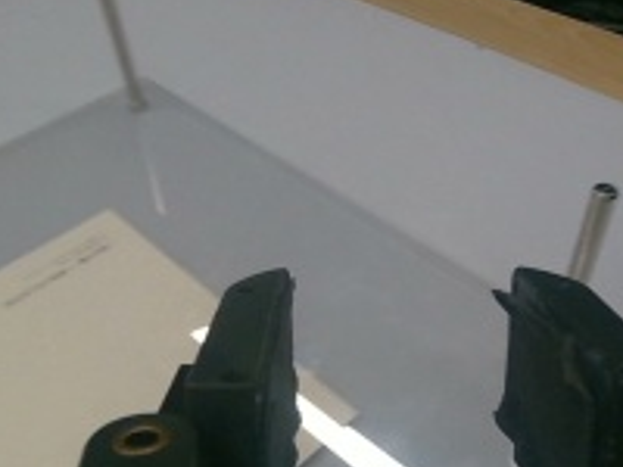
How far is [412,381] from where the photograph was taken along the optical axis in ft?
0.67

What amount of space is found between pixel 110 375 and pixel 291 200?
0.10 meters

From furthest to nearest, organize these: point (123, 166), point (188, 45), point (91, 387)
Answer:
point (188, 45)
point (123, 166)
point (91, 387)

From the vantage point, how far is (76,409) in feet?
0.66

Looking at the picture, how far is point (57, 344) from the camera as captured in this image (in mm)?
219

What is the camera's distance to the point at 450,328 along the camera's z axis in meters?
0.22

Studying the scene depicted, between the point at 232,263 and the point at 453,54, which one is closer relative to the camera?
the point at 232,263

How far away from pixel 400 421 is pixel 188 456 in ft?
0.45

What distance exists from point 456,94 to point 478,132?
3.2 centimetres

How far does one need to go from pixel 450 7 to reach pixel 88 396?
13.24 inches

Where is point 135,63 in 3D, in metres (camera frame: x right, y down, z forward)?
(-0.088, -0.085, 0.354)

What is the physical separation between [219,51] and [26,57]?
10.0 centimetres

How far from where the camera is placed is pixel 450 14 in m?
0.43

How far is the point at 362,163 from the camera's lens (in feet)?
0.93

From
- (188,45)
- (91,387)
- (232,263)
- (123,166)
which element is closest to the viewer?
(91,387)

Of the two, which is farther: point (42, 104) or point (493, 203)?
point (42, 104)

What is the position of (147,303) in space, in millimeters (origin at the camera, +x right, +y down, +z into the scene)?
(-55, 24, 230)

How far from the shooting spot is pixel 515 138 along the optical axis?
293 mm

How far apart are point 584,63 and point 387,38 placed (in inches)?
4.42

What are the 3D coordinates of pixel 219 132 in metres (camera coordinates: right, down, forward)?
(-0.040, -0.044, 0.305)

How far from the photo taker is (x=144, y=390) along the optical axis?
0.20m

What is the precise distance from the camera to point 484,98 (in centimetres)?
31.7

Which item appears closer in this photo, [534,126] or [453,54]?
[534,126]
